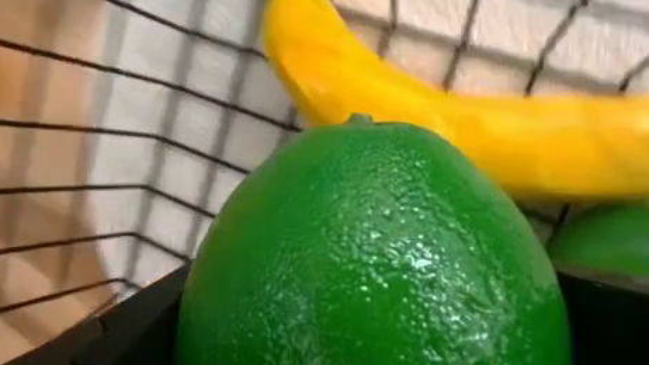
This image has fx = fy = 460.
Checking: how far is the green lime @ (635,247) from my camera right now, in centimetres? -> 13.3 centimetres
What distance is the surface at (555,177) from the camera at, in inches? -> 5.3 inches
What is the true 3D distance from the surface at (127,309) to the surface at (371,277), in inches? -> 1.6 inches
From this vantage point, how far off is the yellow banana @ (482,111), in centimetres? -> 13.7 centimetres
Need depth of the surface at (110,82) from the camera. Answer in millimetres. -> 217 millimetres
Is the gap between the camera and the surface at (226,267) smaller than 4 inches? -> yes
